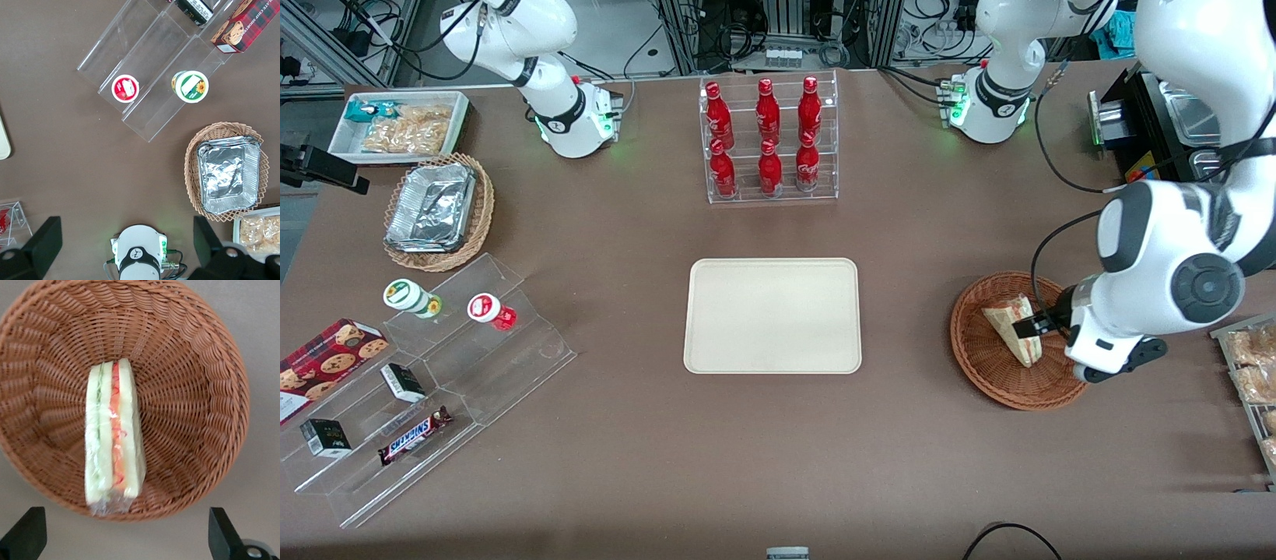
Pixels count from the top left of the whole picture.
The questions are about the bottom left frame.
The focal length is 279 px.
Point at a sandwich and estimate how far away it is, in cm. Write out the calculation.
Location: (112, 434)
Edges: (115, 362), (115, 512)
Apparent size = 512 - 362 = 150 px
Physical size ≈ 15.6 cm
Distance = focal length × physical size / apparent size = 279 × 15.6 / 150 = 29.0 cm
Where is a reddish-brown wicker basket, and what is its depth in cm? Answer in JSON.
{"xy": [195, 412], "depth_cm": 33.9}
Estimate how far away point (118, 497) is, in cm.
25.7
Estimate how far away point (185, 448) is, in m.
0.358
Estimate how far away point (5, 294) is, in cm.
32.5
